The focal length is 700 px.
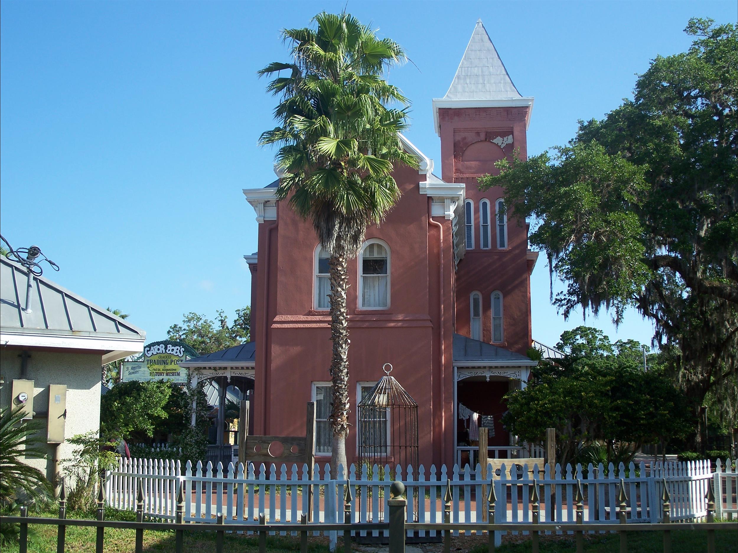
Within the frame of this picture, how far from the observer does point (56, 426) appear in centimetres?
1129

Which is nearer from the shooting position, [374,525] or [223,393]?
[374,525]

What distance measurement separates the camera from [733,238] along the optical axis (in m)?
19.0

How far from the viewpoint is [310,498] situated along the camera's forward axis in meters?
11.4

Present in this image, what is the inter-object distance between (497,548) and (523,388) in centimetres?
720

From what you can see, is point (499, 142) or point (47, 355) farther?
point (499, 142)

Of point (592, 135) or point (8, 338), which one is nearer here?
point (8, 338)

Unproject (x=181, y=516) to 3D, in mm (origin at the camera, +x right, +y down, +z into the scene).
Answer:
(-1742, 2231, 6516)

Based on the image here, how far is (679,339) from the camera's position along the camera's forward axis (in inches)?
890

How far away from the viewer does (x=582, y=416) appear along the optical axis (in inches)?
637

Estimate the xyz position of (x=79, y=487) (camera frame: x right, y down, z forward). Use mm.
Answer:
(-4917, 3591, 11923)

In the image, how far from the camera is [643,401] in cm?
1700

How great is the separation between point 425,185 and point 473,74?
39.8 ft

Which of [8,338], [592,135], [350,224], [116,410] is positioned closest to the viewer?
[8,338]

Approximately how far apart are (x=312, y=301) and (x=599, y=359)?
28.3 ft

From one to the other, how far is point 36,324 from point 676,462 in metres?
11.2

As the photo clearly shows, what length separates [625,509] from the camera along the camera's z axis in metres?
6.54

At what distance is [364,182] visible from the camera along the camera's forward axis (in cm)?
1562

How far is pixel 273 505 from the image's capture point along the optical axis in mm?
11102

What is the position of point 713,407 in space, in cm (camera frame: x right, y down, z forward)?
(1318, 500, 2686)

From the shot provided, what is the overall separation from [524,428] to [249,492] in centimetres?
709

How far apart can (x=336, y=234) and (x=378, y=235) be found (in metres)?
2.77

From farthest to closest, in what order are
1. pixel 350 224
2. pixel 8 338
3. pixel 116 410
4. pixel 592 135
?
pixel 592 135, pixel 116 410, pixel 350 224, pixel 8 338
